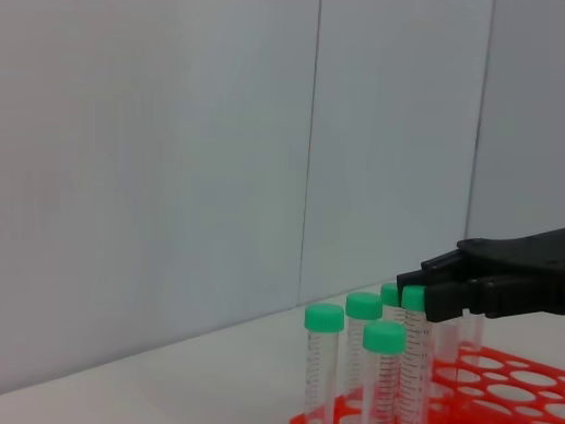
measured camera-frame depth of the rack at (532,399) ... 0.433 m
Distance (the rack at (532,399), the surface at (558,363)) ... 0.225 m
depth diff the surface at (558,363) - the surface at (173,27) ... 0.086 m
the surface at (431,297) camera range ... 0.372 m
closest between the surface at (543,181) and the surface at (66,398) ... the surface at (66,398)
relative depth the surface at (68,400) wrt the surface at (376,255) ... -0.346 m
